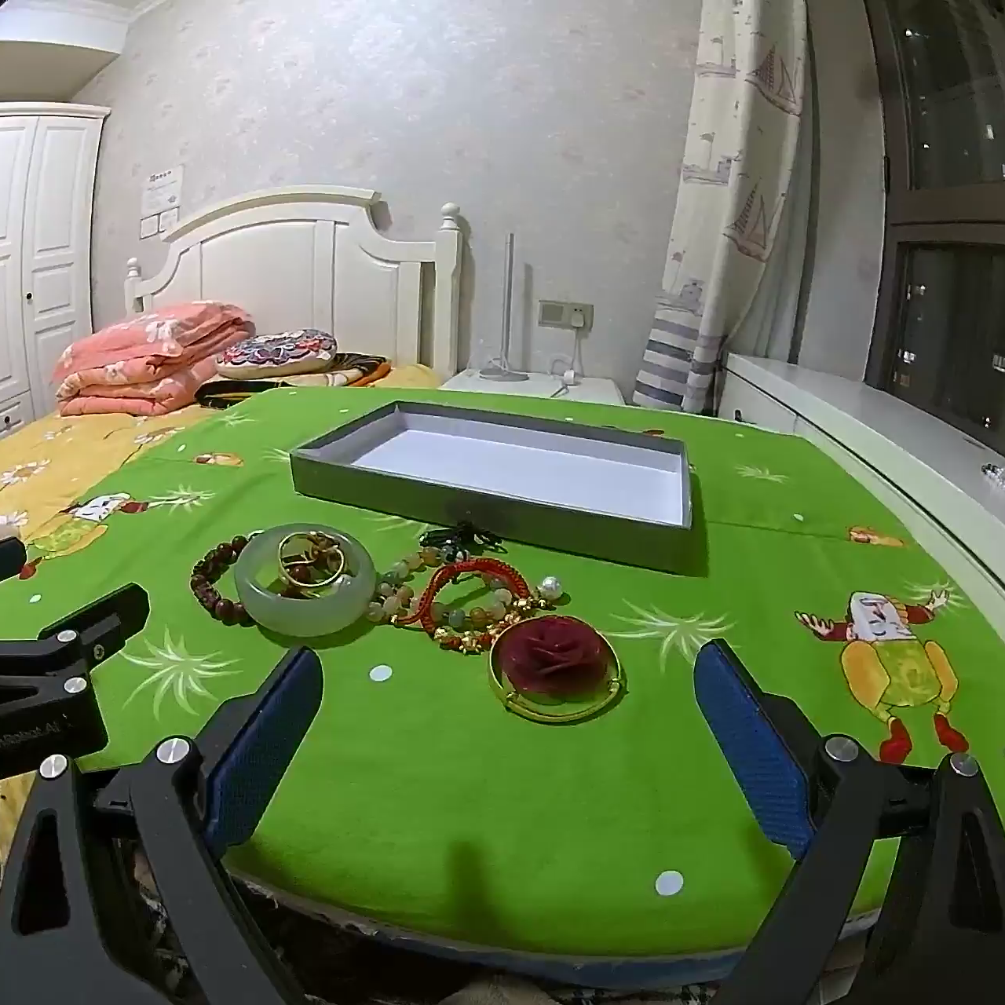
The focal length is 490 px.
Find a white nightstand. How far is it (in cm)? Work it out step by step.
Pixel: (587, 384)
Edges: (452, 377), (620, 392)
Span in pixels = √((620 − 452)² + (392 − 377)²) = 169 px
True span ≈ 51.1 cm
Distance = focal length × true span / span in pixels = 490 × 51.1 / 169 = 148.2 cm
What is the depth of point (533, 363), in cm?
155.5
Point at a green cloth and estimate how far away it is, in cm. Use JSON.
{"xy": [426, 809], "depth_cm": 15.2}
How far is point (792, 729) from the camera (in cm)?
7.2
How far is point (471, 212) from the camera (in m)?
1.34
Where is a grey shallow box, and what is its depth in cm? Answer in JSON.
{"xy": [609, 494], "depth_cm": 38.0}
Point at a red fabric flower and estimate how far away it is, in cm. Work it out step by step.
Pixel: (553, 657)
Edges: (498, 656), (608, 656)
Span in pixels = 608 − 498 = 110 px
True span ≈ 5.0 cm
Distance = focal length × true span / span in pixels = 490 × 5.0 / 110 = 22.3 cm
